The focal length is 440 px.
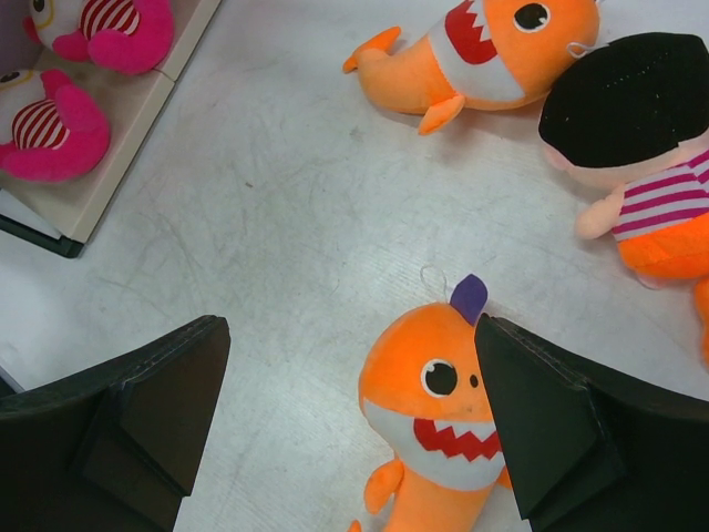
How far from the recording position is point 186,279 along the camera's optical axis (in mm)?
479

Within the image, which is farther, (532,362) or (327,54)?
(327,54)

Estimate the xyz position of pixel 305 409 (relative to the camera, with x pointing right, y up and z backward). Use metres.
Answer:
(-0.043, -0.134, -0.403)

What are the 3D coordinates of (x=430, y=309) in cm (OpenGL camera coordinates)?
(5.6, -3.2, -31.1)

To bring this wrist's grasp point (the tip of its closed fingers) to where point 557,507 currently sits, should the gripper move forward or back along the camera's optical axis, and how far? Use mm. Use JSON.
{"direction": "back", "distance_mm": 57}

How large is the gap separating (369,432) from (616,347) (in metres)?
0.210

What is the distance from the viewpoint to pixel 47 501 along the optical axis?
66 millimetres

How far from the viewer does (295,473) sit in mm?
394

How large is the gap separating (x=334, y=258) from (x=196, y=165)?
0.214 meters

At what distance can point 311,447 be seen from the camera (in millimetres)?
394

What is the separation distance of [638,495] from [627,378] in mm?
27

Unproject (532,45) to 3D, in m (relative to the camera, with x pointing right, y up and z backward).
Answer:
(0.129, 0.156, -0.309)

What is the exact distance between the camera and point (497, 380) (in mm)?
129

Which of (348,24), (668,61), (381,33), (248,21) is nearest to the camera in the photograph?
(668,61)

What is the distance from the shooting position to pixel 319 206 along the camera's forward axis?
44.2cm

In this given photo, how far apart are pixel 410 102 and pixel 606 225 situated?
19.1cm

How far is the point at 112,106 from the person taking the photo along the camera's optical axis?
0.533m

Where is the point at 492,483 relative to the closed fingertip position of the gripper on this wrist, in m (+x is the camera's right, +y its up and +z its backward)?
(0.099, -0.132, -0.147)

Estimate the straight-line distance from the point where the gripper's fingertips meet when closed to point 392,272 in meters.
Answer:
0.256

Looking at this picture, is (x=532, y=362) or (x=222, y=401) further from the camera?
(x=222, y=401)

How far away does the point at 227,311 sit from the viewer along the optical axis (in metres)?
0.452

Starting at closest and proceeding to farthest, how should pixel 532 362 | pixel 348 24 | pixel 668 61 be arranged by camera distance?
pixel 532 362 < pixel 668 61 < pixel 348 24

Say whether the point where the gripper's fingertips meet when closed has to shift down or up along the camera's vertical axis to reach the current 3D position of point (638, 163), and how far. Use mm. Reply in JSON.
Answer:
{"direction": "up", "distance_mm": 87}

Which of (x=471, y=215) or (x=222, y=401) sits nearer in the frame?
(x=471, y=215)

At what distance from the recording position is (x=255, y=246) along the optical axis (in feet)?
1.501

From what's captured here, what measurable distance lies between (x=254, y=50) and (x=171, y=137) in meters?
0.145
